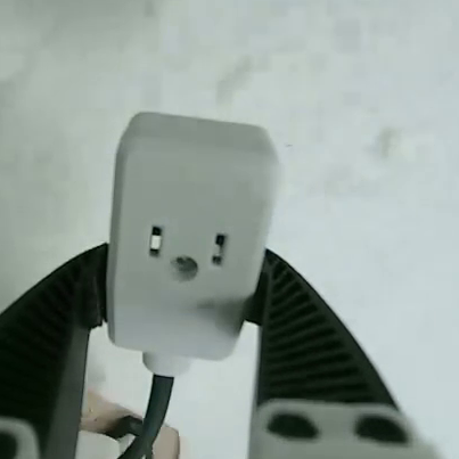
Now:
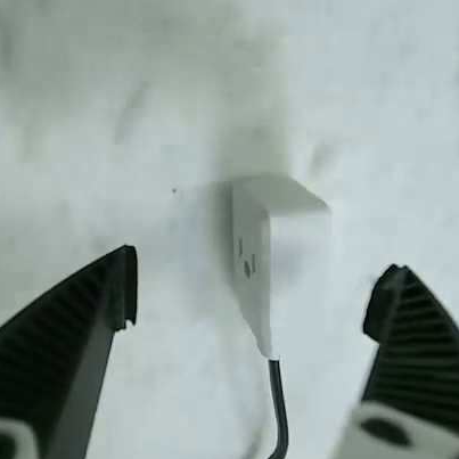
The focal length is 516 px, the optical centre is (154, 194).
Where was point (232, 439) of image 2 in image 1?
hidden
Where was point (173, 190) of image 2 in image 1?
hidden
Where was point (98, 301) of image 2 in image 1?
on the gripper
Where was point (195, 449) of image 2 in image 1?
[237, 371]
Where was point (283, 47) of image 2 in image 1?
[363, 25]
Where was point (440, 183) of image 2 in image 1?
out of view
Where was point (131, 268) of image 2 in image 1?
on the gripper
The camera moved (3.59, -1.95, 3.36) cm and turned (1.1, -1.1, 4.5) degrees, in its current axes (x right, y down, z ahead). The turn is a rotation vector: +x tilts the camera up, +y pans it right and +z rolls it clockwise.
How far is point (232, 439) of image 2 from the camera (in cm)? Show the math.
Same point in image 1: hidden, so can't triangulate
Depth by eye ≈ 22.0 cm
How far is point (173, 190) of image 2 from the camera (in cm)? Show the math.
Same point in image 1: hidden, so can't triangulate
Depth by eye ≈ 17.3 cm
